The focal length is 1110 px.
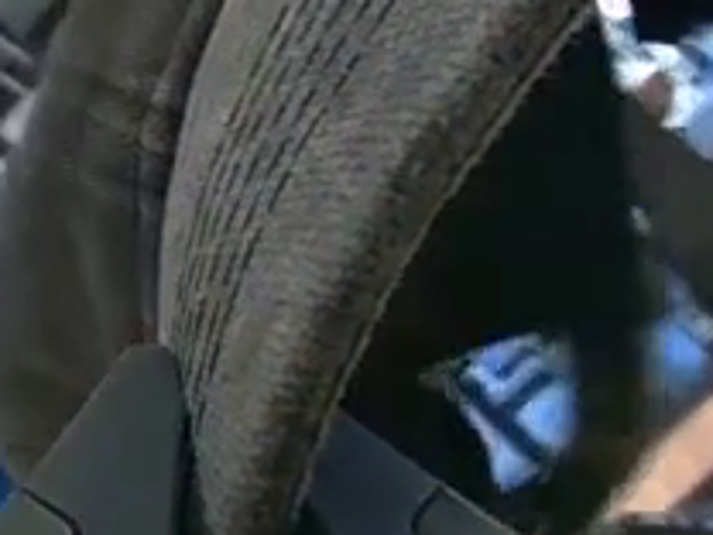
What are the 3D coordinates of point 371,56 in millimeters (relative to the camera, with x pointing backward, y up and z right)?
(-83, 15, 1)

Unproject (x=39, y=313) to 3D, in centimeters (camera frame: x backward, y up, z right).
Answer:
(-14.2, -0.6, -4.1)

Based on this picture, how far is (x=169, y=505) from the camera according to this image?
73 millimetres

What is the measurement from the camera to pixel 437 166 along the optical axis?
77mm

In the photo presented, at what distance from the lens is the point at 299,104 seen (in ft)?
0.289

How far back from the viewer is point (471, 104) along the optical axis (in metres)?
0.077

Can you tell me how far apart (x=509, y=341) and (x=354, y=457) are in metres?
0.123

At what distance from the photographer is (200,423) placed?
88mm

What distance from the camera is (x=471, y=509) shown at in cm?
7.5

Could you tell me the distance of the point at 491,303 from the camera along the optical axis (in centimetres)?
20.0

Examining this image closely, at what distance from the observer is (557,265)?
0.202m

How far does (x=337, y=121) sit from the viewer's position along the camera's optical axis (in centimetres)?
8.4

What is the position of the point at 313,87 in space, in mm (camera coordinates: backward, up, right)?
(-87, 14, -4)
